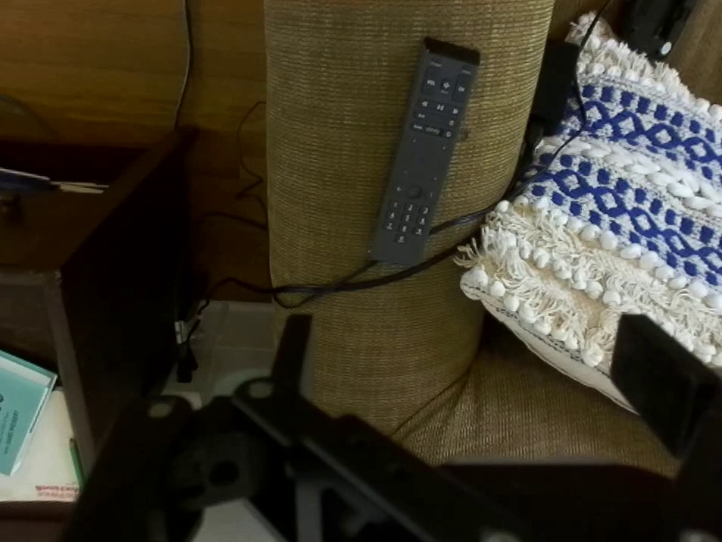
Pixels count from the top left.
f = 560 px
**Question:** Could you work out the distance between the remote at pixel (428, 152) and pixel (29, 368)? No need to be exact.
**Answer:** approximately 50cm

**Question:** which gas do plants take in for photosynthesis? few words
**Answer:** Carbon dioxide

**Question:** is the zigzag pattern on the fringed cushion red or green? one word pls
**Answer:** Blue

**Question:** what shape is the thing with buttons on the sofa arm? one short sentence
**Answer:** It's a long, thin rectangle.

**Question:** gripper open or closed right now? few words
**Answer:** Open, jaws apart

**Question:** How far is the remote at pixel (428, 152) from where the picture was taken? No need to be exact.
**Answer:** approximately 44cm

